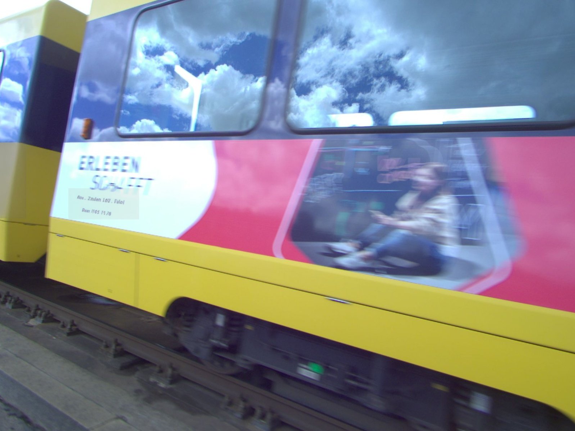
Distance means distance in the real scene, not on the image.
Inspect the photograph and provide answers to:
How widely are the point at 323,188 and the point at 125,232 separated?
66.8 inches

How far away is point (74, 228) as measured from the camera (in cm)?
307

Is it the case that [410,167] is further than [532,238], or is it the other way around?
[410,167]

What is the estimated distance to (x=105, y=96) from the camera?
3.28m

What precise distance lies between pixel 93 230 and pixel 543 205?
10.1 ft

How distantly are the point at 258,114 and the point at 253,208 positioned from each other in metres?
0.70

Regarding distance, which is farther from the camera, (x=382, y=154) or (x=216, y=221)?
(x=216, y=221)

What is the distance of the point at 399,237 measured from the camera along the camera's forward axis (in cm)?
186

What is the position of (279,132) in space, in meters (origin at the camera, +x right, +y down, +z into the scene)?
(-0.05, -0.52, 2.33)

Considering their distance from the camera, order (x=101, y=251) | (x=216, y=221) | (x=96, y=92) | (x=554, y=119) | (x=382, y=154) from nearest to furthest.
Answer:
(x=554, y=119) → (x=382, y=154) → (x=216, y=221) → (x=101, y=251) → (x=96, y=92)

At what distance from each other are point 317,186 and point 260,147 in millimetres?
499

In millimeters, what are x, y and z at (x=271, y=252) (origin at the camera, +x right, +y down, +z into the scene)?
(-98, 215, 2134)

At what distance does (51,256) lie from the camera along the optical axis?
128 inches

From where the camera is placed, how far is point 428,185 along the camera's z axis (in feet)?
5.98

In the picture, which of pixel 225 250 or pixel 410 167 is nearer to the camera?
pixel 410 167

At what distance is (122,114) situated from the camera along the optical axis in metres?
3.44

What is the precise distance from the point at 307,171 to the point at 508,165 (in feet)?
3.23

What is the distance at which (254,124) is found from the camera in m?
2.44

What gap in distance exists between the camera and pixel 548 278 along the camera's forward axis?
5.19ft

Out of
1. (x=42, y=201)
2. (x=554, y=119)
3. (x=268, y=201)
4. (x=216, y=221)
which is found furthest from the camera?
(x=42, y=201)

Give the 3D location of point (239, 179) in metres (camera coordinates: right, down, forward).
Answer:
(-0.33, -0.23, 2.36)

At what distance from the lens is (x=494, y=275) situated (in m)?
1.67

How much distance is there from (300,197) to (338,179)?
24cm
